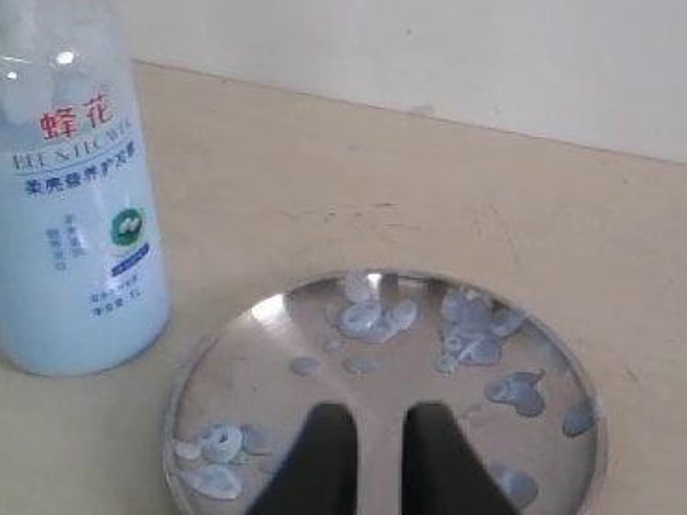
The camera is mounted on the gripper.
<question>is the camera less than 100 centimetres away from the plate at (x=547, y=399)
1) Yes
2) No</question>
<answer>1</answer>
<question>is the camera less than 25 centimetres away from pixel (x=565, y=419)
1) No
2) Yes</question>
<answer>1</answer>
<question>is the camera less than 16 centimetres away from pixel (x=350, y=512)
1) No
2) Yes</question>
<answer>2</answer>
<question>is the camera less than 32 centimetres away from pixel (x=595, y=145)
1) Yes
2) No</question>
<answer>2</answer>
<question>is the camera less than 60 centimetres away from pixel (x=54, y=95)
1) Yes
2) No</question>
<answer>1</answer>
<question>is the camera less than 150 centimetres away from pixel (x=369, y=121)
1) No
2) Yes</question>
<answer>2</answer>
